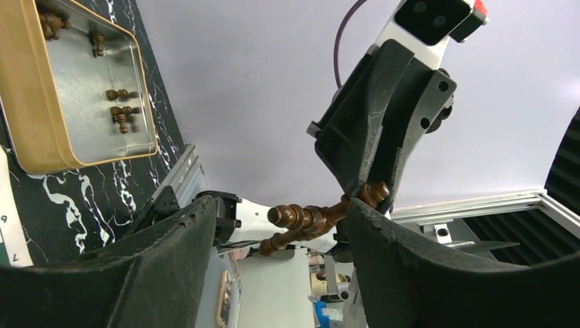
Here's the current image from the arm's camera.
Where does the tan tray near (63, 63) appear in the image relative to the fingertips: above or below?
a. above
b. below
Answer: a.
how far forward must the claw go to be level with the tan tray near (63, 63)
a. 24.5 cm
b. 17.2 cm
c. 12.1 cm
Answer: a.
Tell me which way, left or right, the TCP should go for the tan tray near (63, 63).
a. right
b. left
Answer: b.
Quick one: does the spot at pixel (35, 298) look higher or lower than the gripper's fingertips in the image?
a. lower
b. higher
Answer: a.
